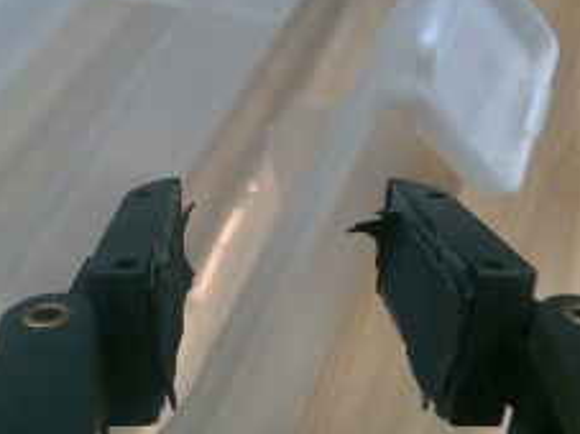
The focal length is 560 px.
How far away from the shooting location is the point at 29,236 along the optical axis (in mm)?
238

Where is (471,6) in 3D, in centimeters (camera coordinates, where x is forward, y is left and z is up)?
(16.4, -5.1, 6.0)

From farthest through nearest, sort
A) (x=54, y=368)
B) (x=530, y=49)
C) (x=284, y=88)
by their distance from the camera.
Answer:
(x=284, y=88) > (x=530, y=49) > (x=54, y=368)

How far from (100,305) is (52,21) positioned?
0.307 m

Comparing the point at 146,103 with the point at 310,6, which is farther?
the point at 310,6

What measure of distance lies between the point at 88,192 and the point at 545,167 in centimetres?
19.5

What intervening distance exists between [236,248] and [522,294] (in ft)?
0.504

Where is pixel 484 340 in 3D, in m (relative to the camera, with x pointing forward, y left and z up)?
(0.081, -0.027, -0.018)

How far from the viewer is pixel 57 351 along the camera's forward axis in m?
0.065

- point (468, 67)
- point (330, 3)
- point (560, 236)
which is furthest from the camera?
point (330, 3)

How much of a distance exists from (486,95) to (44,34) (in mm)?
265

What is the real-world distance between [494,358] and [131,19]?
0.301m

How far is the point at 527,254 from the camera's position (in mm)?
209

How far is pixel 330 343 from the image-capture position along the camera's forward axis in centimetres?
19.6

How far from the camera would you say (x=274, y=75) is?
0.279m

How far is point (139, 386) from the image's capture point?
80 millimetres

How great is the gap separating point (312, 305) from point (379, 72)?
0.326 feet

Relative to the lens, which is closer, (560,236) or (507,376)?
(507,376)

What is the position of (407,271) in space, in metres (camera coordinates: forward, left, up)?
(0.098, -0.020, -0.010)

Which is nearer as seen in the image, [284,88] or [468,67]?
[468,67]

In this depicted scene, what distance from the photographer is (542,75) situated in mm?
181

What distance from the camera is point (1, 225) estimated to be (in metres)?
0.243

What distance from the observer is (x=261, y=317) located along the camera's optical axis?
4.45 inches
